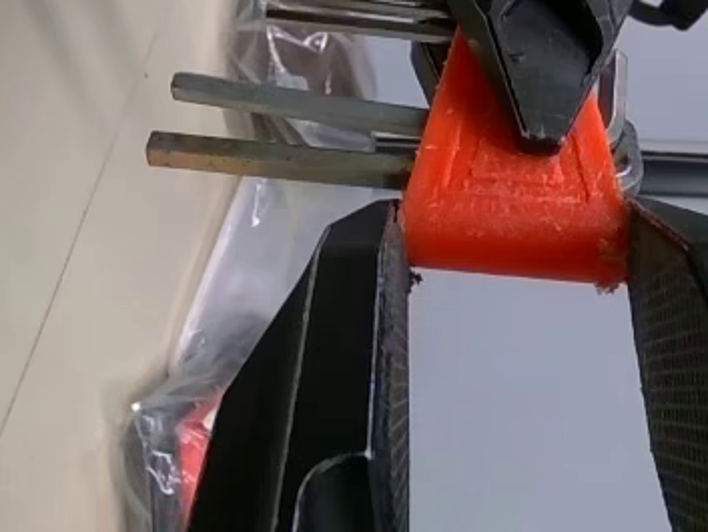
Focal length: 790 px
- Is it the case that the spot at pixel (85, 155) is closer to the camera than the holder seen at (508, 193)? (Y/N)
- N
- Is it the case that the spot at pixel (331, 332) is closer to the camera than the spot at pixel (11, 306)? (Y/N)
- Y
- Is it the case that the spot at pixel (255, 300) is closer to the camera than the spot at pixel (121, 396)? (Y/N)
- N
